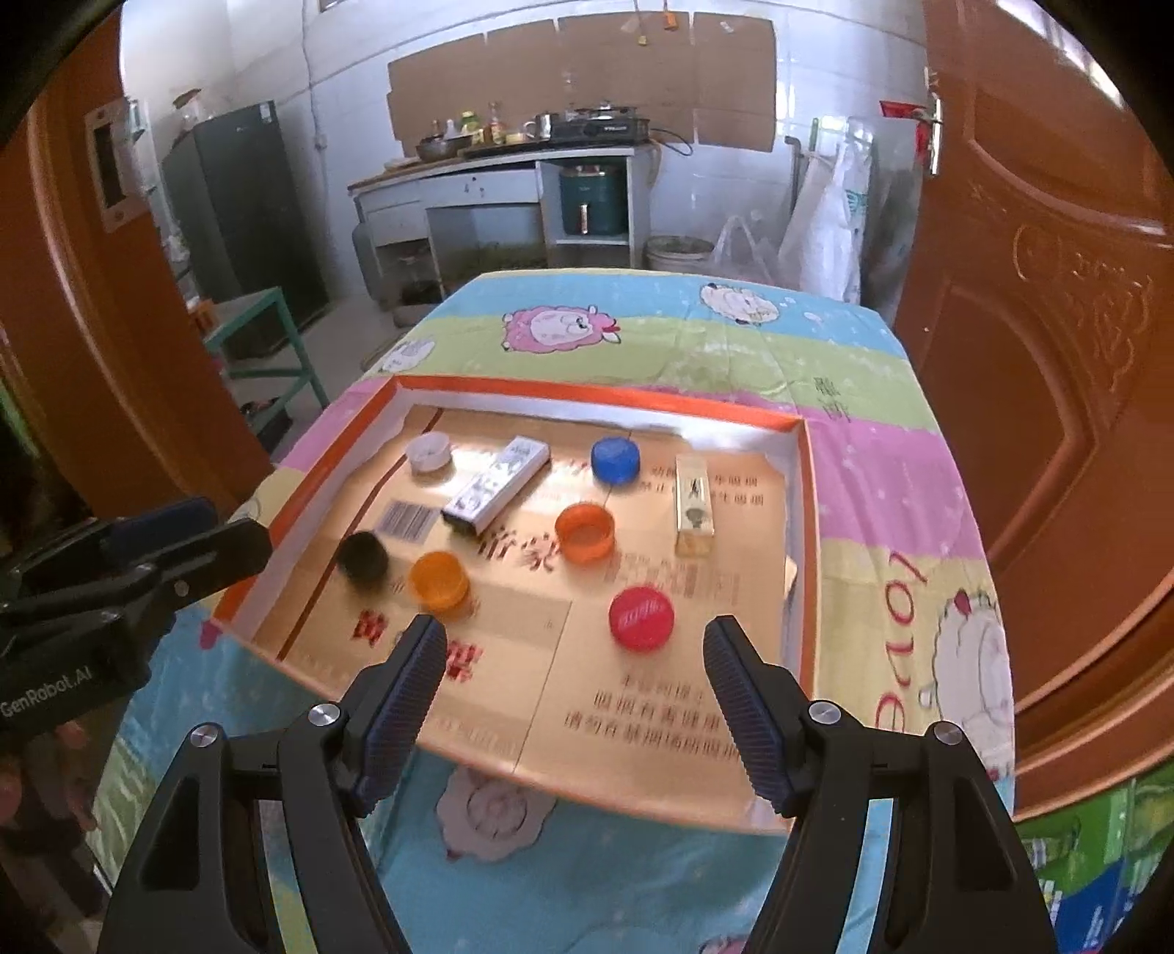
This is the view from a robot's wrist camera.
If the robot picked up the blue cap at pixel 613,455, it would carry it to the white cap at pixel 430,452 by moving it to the left in the frame.
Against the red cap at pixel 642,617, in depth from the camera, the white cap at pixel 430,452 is farther.
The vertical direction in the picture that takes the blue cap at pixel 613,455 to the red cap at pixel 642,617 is down.
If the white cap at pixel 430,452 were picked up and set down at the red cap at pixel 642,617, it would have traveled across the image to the right.
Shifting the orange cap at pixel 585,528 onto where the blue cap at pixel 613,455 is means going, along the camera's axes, 0.7 inches right, 1.6 inches up and 1.3 inches forward.
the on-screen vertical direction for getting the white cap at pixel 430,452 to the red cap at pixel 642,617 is down
